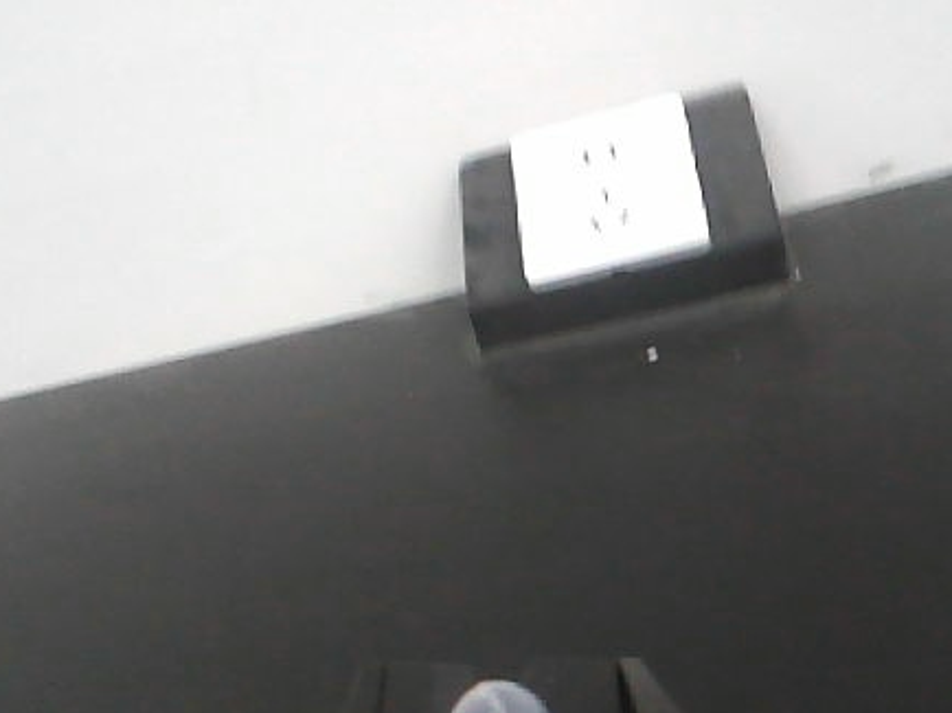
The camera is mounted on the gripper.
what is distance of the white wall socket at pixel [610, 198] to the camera ~509 mm.
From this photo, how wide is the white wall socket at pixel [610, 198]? ~85 mm.
